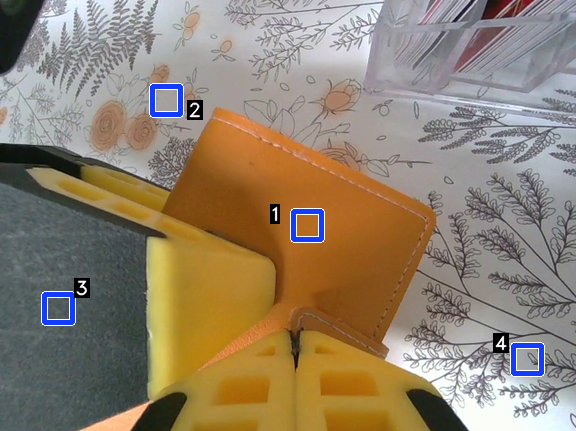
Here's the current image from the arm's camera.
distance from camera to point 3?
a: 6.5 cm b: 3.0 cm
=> a
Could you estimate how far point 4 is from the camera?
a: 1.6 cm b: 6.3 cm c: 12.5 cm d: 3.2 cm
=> c
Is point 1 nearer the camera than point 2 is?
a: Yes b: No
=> a
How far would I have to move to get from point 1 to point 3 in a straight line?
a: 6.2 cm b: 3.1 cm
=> a
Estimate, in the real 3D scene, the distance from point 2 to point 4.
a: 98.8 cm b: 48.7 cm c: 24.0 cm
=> c
